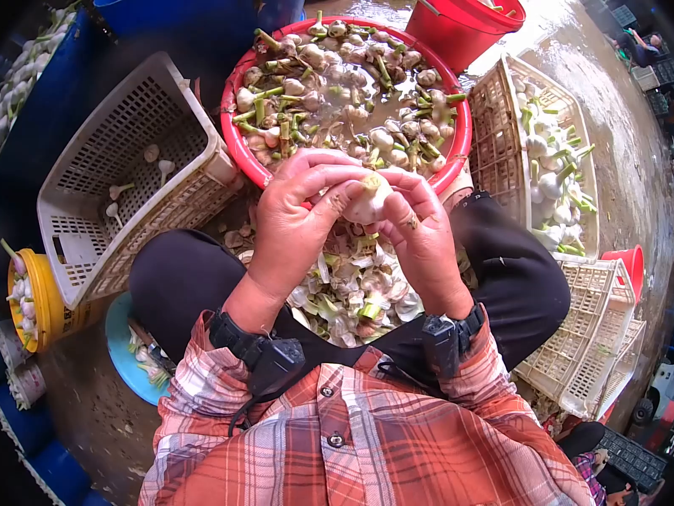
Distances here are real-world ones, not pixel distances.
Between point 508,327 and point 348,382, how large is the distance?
234mm

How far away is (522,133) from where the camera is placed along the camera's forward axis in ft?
1.366

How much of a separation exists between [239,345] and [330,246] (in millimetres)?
414

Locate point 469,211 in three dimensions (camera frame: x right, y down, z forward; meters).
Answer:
(0.290, -0.090, 0.511)

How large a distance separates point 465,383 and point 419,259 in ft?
0.557

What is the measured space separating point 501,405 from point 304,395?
238mm

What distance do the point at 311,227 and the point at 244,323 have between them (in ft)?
0.346

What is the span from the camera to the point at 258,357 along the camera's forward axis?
0.720ft

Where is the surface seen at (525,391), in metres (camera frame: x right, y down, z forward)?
(0.805, 0.590, 0.772)

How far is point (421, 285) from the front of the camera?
262mm

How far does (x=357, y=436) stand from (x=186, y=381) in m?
0.182

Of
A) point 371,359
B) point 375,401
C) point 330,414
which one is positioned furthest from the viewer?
point 371,359

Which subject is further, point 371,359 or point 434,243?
point 371,359

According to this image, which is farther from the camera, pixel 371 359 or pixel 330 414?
pixel 371 359

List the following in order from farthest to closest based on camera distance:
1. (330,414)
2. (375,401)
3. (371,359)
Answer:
(371,359) > (375,401) > (330,414)

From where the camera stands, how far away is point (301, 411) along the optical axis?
0.238 meters

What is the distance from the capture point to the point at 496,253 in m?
0.375

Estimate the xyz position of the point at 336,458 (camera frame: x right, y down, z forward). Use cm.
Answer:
(-0.1, 16.1, 15.7)

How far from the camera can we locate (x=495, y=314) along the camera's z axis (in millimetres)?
325

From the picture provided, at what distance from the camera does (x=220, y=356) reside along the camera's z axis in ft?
0.691

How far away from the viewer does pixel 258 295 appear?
8.52 inches

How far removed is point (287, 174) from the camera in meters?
0.219
